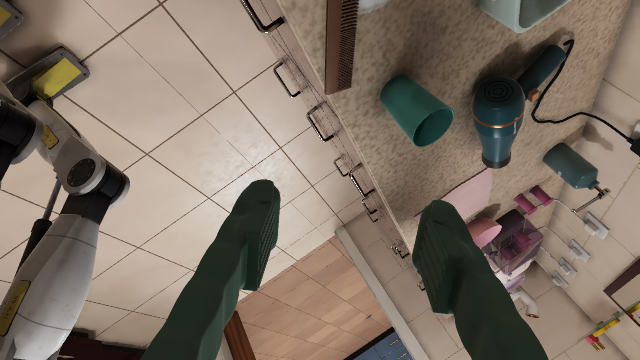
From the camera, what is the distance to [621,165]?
1023mm

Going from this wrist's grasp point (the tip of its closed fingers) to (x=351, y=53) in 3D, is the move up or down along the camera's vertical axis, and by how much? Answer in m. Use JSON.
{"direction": "up", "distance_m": 0.177}

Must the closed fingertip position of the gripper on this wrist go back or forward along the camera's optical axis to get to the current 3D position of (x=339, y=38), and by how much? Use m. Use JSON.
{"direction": "forward", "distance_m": 0.288}

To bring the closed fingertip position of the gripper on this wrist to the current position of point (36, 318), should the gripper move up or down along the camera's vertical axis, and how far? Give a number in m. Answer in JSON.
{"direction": "down", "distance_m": 0.212}

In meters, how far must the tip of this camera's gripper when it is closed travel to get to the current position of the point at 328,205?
2.167

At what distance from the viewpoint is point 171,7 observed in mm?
1149

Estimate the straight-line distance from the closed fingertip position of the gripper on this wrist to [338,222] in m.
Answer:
2.383

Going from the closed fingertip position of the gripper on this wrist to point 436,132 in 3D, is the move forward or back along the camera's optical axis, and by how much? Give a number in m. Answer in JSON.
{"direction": "forward", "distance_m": 0.387}

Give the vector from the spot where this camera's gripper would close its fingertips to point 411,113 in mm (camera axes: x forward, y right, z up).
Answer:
(346, 108, 108)

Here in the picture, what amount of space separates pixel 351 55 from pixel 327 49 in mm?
40

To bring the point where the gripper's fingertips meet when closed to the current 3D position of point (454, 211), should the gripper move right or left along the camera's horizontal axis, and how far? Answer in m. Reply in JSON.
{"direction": "right", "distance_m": 0.043}

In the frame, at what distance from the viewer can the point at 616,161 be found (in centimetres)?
103.1

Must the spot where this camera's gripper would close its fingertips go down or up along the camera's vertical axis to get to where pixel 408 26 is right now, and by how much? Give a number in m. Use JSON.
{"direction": "up", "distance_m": 0.217}

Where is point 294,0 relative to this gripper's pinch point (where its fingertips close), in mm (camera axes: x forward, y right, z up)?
(232, -39, 205)

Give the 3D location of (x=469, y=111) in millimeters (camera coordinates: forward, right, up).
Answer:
(723, 274, 125)

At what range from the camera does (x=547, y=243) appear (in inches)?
71.17

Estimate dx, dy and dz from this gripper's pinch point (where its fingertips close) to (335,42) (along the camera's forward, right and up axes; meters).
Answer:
(0.290, 0.006, 0.182)

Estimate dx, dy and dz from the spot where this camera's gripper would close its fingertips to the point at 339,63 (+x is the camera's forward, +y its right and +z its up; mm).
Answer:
(318, 12, 165)

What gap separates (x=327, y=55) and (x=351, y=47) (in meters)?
0.033

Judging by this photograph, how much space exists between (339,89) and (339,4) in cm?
11.7
